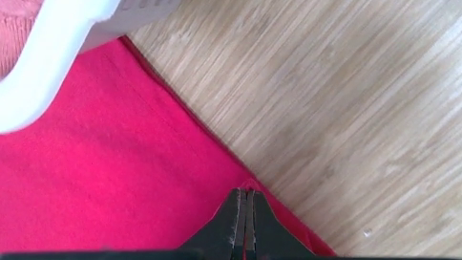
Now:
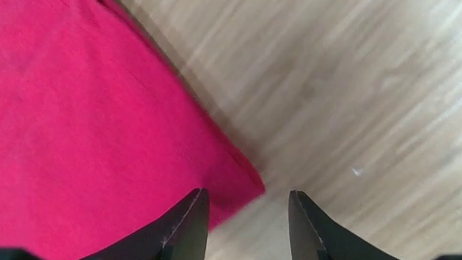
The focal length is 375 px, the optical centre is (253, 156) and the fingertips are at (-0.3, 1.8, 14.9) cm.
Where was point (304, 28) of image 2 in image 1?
[325, 125]
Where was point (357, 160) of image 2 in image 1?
[367, 225]
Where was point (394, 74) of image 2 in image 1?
[395, 164]
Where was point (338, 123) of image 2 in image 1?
[352, 197]
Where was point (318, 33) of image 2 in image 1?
[336, 130]
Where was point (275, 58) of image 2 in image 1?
[303, 146]
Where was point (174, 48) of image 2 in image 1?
[223, 132]
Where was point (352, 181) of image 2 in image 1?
[363, 240]
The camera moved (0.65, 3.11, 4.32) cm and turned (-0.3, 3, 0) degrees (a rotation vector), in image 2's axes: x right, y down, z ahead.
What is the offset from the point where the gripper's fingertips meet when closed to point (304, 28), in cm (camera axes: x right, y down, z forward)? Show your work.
Match in image 1: (325, 125)
Lens distortion: small
Without the rotation = (325, 125) rotated by (0.3, -3, 0) degrees = (305, 123)
Shift in y = 123 - 28 = 95 px
Pixels from centre = 123 - 156 = -33 px
Depth = (focal length · move down - pixels from centre · move ahead) / shift = (375 · 3.11 - (-33) · 4.32) / 95 = (1166.25 - (-142.56)) / 95 = 1308.81 / 95 = 13.8 cm
Right of the camera = (x - centre x) · depth / focal length = (304 - 253) · 13.8 / 375 = 1.9 cm
Down from the camera = (y - centre y) · depth / focal length = (28 - 156) · 13.8 / 375 = -4.7 cm
Offset = (right, down, depth) - fingertips = (1.9, -4.7, 13.8) - (-0.3, 1.8, 14.9) = (2.2, -6.5, -1.1) cm
Between the fingers? no
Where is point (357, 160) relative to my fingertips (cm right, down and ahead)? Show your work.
Match in image 1: (367, 225)
Lens distortion: small
Without the rotation = (367, 225) rotated by (0.3, -3, 0) degrees = (346, 222)
Shift in y = 222 - 160 = 62 px
Pixels from centre = 222 - 156 = 66 px
Depth = (focal length · move down - pixels from centre · move ahead) / shift = (375 · 3.11 - 66 · 4.32) / 62 = (1166.25 - 285.12) / 62 = 881.13 / 62 = 14.2 cm
Right of the camera = (x - centre x) · depth / focal length = (357 - 253) · 14.2 / 375 = 3.9 cm
Down from the camera = (y - centre y) · depth / focal length = (160 - 156) · 14.2 / 375 = 0.2 cm
Offset = (right, down, depth) - fingertips = (3.9, 0.2, 14.2) - (-0.3, 1.8, 14.9) = (4.2, -1.6, -0.7) cm
Between the fingers? maybe
